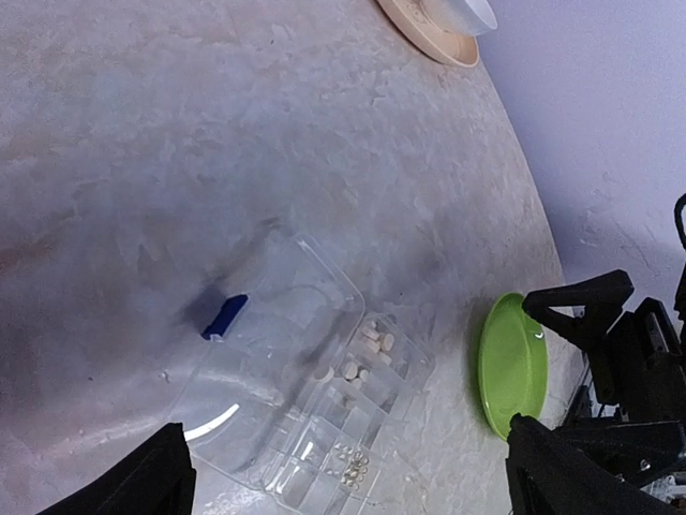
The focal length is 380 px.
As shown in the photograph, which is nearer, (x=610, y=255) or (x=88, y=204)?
(x=88, y=204)

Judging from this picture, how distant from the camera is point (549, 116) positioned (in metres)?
0.536

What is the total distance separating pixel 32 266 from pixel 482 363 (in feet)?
1.057

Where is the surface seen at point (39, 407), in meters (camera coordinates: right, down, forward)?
(-0.132, 0.064, 0.117)

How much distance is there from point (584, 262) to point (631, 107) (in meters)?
0.275

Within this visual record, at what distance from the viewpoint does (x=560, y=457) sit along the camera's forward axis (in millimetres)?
67

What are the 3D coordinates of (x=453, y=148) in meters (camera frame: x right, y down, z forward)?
(0.114, -0.114, 0.373)

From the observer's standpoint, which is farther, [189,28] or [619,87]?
[619,87]

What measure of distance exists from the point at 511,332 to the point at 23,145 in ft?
1.371

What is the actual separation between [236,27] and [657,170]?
0.597 meters

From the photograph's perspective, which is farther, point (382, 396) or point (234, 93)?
point (382, 396)

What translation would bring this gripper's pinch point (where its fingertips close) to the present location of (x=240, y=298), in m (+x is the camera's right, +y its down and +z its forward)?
(-0.053, -0.031, 0.088)

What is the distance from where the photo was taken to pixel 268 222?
0.215 metres

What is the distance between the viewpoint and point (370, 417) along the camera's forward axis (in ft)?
0.756

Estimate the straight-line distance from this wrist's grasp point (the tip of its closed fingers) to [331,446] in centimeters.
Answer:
12.9

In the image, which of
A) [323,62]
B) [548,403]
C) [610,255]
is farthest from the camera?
[610,255]

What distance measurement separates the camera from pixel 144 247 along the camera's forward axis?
0.546ft

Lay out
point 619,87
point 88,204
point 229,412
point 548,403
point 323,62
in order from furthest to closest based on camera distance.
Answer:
point 619,87
point 548,403
point 323,62
point 229,412
point 88,204

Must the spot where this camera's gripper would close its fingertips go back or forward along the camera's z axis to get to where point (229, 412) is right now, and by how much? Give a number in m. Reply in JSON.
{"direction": "forward", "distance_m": 0.081}

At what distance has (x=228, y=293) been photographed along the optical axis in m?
0.191

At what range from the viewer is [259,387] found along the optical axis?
0.189m

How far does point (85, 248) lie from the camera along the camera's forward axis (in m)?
0.147

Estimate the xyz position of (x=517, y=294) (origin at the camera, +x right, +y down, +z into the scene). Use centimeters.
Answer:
(17.5, 3.7, 35.5)

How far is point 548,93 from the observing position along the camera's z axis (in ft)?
1.722

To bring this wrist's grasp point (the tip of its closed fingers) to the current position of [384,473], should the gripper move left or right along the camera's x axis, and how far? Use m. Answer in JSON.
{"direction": "right", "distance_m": 0.026}

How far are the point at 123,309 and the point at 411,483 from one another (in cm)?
22.3

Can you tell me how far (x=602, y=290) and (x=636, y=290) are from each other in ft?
1.496
